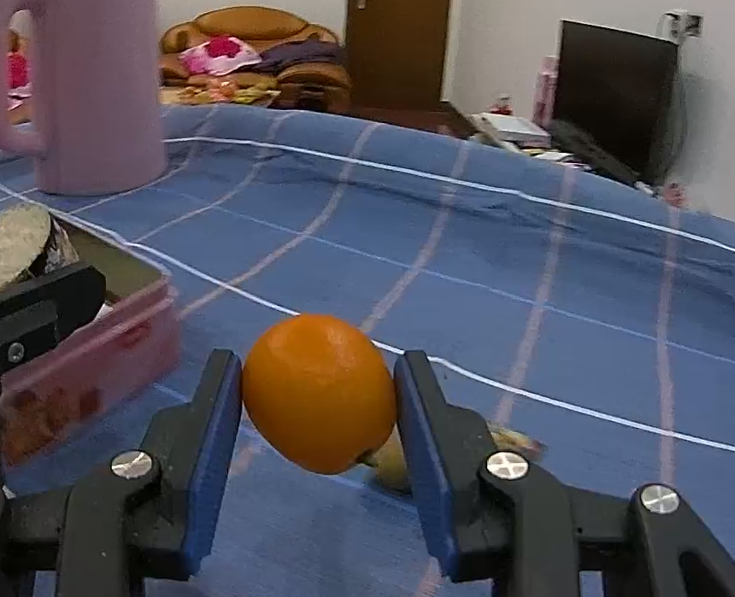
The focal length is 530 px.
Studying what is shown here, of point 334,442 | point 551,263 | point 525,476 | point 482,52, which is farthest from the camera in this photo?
point 482,52

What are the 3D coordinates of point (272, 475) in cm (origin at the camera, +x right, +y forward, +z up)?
(-3.7, 20.4, -7.3)

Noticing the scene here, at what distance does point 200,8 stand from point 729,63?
390.5 cm

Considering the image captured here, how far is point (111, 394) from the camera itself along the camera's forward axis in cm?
21.8

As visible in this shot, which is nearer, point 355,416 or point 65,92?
point 355,416

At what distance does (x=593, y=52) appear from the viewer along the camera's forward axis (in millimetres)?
1641

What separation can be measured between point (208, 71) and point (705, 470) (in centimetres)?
346.1

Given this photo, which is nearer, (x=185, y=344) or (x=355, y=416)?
(x=355, y=416)

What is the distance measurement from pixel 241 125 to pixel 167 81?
3.059 metres

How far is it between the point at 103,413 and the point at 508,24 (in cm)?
334.0

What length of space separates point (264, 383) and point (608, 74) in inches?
73.43

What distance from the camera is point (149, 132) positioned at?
1.471 ft

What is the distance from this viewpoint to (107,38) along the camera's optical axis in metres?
0.369

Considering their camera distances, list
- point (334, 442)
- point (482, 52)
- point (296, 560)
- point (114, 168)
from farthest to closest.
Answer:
point (482, 52) → point (114, 168) → point (296, 560) → point (334, 442)

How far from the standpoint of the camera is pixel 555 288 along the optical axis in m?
0.349

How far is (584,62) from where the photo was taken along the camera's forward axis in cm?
172.0

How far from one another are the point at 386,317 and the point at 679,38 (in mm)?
1638

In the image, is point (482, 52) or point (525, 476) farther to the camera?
point (482, 52)

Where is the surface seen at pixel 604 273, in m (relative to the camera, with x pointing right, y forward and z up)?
(0.170, 0.349, 0.013)

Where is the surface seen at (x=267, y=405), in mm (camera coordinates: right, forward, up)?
(-21, 112, -24)

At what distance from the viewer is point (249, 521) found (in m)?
0.183

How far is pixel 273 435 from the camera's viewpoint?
114 mm

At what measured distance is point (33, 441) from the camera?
0.601ft
